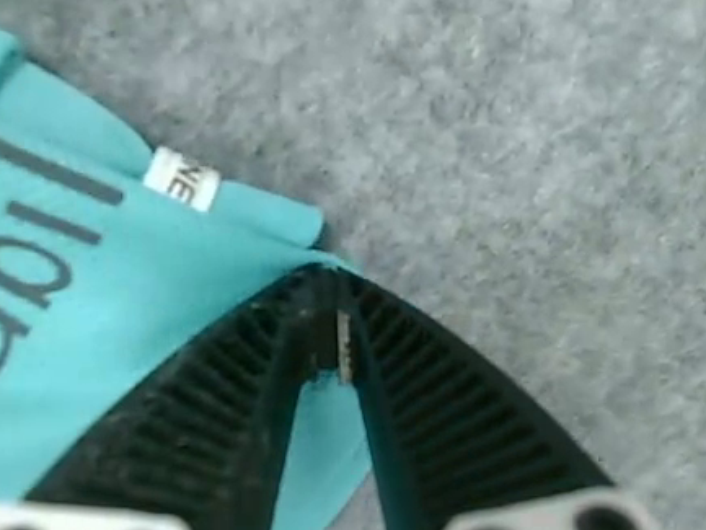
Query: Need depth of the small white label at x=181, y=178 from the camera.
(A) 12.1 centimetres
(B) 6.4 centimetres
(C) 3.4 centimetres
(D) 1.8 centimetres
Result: A
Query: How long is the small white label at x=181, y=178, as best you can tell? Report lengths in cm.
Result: 1.1 centimetres.
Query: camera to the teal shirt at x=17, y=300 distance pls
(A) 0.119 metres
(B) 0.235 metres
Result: A
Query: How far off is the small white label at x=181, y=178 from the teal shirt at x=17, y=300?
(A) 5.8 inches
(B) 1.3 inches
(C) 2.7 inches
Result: B
